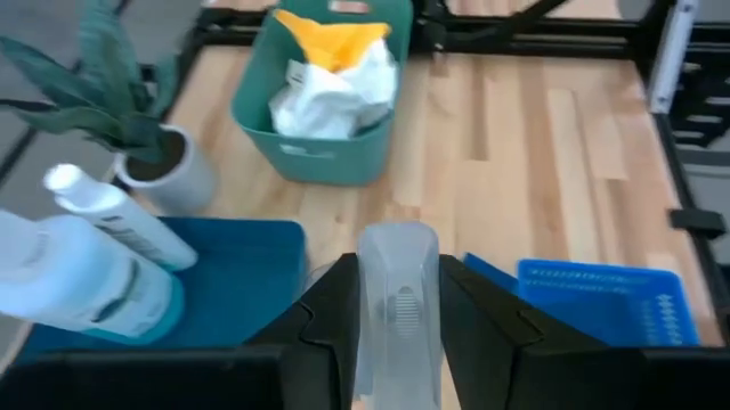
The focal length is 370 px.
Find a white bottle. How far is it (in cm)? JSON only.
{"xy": [89, 198], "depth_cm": 31.9}
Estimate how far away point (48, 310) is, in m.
0.28
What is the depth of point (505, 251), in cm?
44.0
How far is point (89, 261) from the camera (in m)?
0.31
